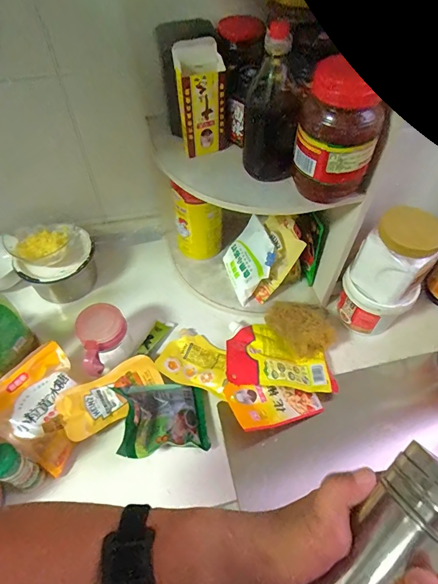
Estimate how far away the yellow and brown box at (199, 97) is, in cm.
51.2
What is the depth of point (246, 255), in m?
0.72
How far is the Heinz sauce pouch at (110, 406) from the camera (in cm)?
61.1
